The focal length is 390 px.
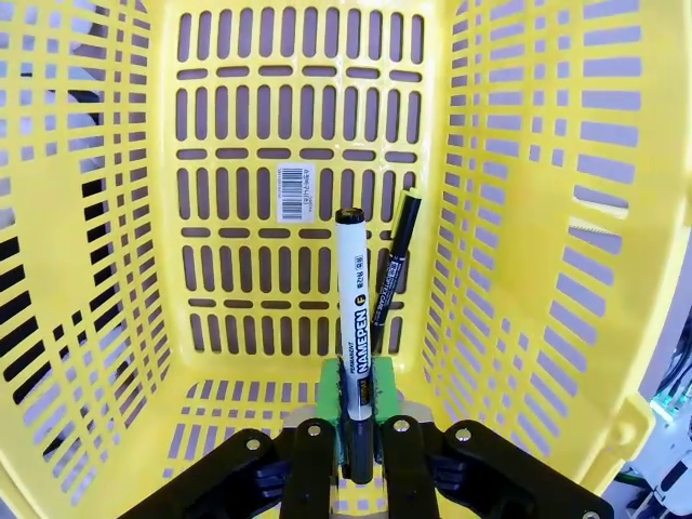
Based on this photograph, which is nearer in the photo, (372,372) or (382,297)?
(372,372)

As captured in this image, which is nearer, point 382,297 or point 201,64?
point 201,64

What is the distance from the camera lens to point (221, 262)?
0.268 metres

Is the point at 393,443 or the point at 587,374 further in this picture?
the point at 587,374

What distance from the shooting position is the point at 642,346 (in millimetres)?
106

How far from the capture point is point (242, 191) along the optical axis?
0.252 meters

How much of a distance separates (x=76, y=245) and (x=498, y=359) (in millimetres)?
228

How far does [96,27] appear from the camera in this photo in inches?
5.52

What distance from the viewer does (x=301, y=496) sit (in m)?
0.081

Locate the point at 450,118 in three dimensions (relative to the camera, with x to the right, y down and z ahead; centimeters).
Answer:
(6.5, -10.3, 23.4)

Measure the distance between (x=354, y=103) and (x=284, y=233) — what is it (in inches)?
3.91

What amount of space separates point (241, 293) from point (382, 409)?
0.601ft

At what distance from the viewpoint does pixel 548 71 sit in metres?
0.137

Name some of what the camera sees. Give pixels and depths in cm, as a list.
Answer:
- marker (354,302): 12.8 cm
- pen (396,254): 27.1 cm

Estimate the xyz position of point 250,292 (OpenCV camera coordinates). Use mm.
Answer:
(-73, 12, 278)

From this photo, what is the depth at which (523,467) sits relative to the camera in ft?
0.288

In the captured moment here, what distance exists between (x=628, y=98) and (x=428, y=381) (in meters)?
0.240

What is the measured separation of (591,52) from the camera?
110 mm
